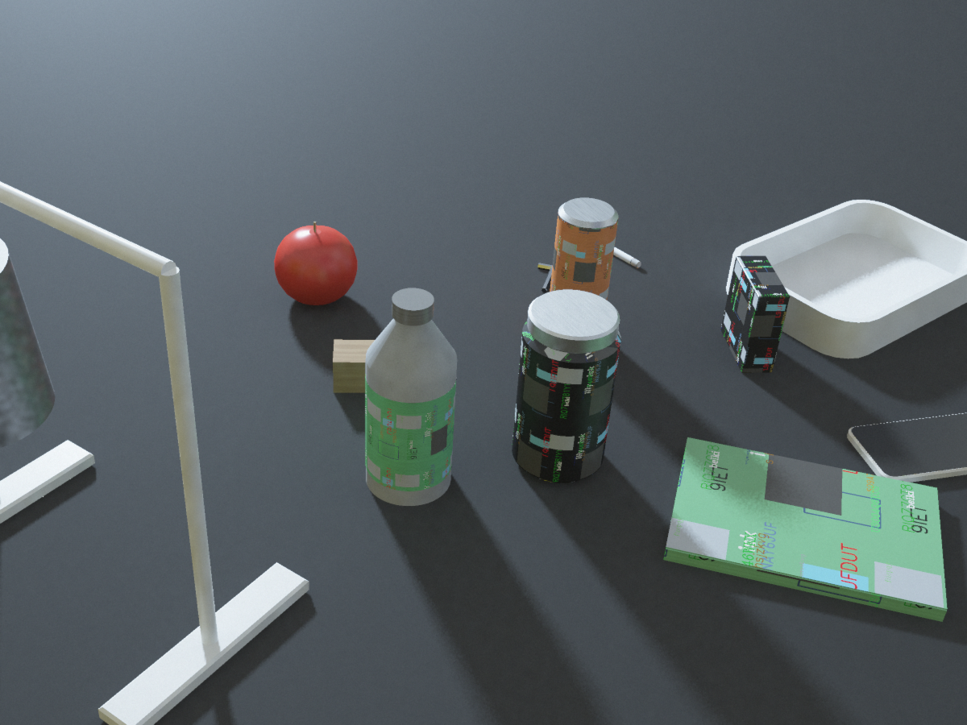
**For this image, determine the depth of the tray. (Unit: centimetres)**
123.5 centimetres

**Roughly how long would you say the jar is (centimetres)?**
15.1 centimetres

**For the log: distance between the hex key at pixel (548, 276) and the jar at pixel (566, 385) (centimetres)?**
33.0 centimetres

